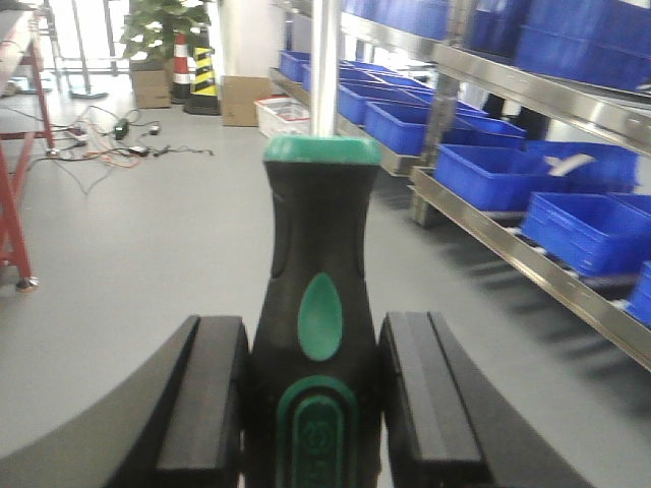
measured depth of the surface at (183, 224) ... 2.4 metres
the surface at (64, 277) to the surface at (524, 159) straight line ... 2.0 metres
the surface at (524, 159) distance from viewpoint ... 2.3 metres
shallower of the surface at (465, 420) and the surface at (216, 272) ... the surface at (465, 420)
